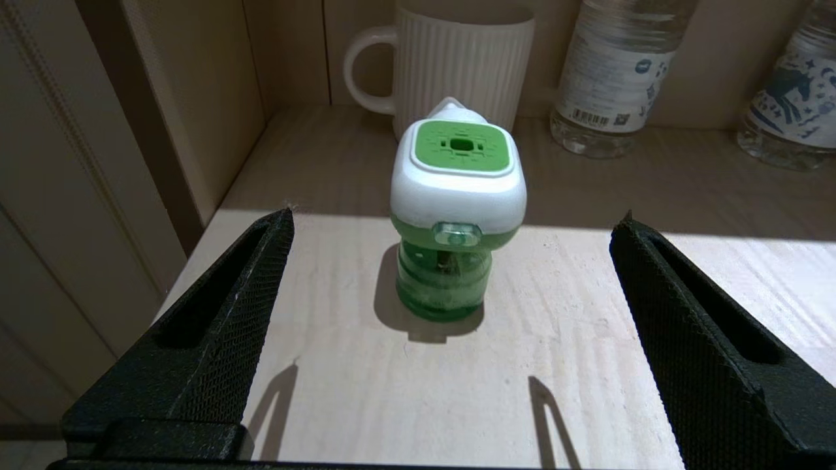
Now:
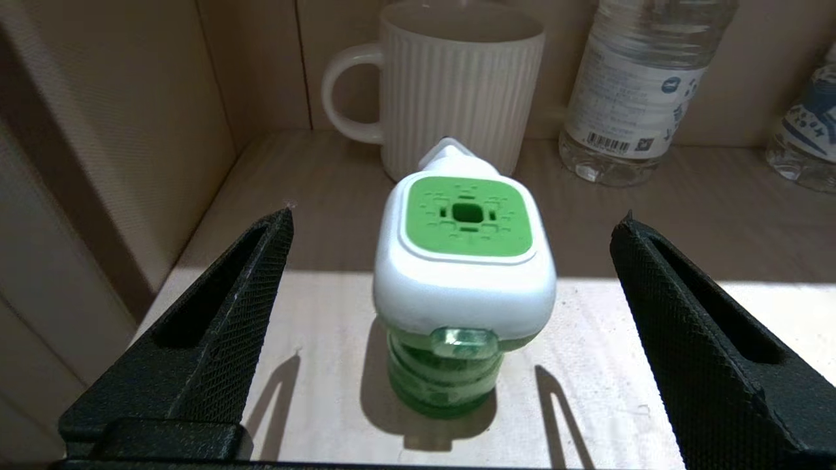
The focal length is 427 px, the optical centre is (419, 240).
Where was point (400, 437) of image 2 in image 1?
[405, 333]
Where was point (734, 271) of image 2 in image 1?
[693, 226]
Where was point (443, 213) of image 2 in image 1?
[443, 144]
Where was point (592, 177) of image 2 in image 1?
[577, 150]
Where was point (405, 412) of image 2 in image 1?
[410, 317]
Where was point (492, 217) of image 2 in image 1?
[480, 147]
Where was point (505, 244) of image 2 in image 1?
[488, 164]
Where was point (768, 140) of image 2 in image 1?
[737, 123]
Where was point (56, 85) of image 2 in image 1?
[150, 46]
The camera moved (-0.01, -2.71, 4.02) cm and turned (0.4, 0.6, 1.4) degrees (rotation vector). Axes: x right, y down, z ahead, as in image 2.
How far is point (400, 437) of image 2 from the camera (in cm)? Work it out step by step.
Same point in image 1: (405, 333)
Lens distortion: small
Without the rotation = (405, 333) rotated by (-0.4, -0.6, -1.4) degrees = (403, 337)
Parallax in y = 337 - 437 = -100 px
Pixels from centre = 337 - 240 = 97 px
Depth = (focal length * move down - pixels from centre * move ahead) / parallax = (427 * (-2.71) - 97 * 4.02) / (-100) = (-1157.17 - 389.94) / (-100) = -1547.11 / (-100) = 15.5 cm
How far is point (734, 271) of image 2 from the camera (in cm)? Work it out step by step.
Same point in image 1: (693, 226)
Lens distortion: small
Without the rotation = (693, 226) rotated by (-0.4, -0.6, -1.4) degrees = (686, 222)
Parallax in y = 222 - 271 = -49 px
Pixels from centre = 222 - 240 = -18 px
Depth = (focal length * move down - pixels from centre * move ahead) / parallax = (427 * (-2.71) - (-18) * 4.02) / (-49) = (-1157.17 - (-72.36)) / (-49) = -1084.81 / (-49) = 22.1 cm
